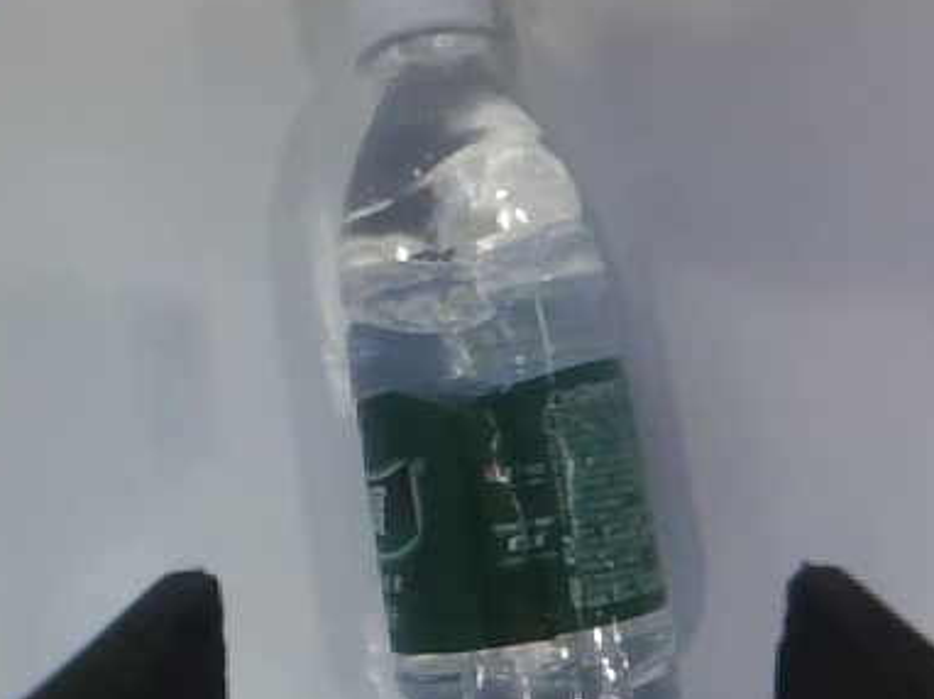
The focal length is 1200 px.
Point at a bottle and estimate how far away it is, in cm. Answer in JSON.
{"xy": [534, 646], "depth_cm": 23.3}
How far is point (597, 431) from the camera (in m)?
0.24
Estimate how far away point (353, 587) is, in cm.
29.1
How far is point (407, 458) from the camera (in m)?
0.24
